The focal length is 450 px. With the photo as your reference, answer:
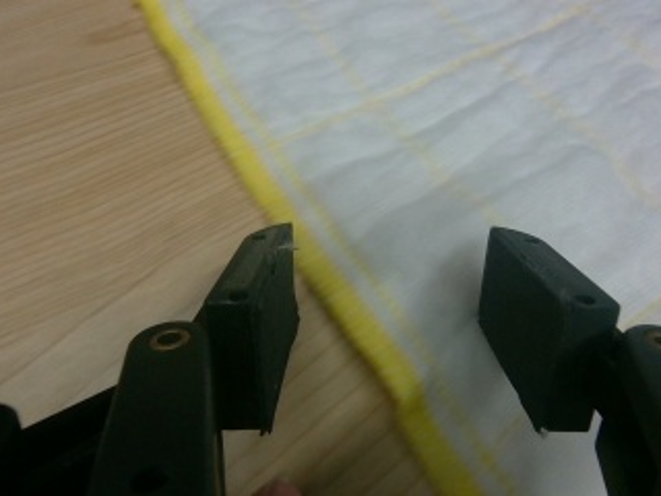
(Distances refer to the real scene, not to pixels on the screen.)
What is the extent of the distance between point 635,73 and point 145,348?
17.2cm

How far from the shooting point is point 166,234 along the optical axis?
0.119m

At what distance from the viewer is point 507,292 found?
84mm

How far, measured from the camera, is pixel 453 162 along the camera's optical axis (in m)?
0.130

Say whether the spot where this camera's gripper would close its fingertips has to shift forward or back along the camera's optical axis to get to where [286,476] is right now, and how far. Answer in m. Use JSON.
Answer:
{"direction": "back", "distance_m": 0.021}

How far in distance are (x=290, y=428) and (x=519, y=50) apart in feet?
0.467

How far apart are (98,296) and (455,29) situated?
0.469 ft

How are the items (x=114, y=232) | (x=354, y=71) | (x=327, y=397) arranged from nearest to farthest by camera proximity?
(x=327, y=397)
(x=114, y=232)
(x=354, y=71)

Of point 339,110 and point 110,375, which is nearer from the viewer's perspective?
point 110,375

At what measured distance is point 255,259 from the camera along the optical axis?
0.082 meters

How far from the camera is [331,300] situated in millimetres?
110

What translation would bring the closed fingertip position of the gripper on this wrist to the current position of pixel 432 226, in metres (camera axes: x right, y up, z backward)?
(0.013, 0.013, -0.007)

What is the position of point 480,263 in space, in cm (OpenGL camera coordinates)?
(3.9, -0.4, -11.5)

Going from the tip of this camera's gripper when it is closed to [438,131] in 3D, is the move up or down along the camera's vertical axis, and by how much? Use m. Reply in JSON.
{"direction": "up", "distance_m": 0.043}

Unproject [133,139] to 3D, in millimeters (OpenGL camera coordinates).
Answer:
(-58, 32, -134)

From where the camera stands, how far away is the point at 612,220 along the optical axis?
4.75 inches

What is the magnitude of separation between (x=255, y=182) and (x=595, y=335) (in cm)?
9.2

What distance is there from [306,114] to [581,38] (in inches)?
4.12

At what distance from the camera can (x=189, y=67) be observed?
0.149m

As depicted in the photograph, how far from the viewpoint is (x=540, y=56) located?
151 mm

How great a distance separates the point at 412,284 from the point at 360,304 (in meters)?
0.014

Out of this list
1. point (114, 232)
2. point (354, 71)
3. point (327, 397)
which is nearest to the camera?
point (327, 397)

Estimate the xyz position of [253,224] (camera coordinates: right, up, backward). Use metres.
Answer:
(-0.021, 0.006, -0.121)

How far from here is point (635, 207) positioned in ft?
0.402

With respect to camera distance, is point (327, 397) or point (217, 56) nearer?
point (327, 397)

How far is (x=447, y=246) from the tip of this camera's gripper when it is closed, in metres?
0.019

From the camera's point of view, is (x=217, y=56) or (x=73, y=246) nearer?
(x=73, y=246)
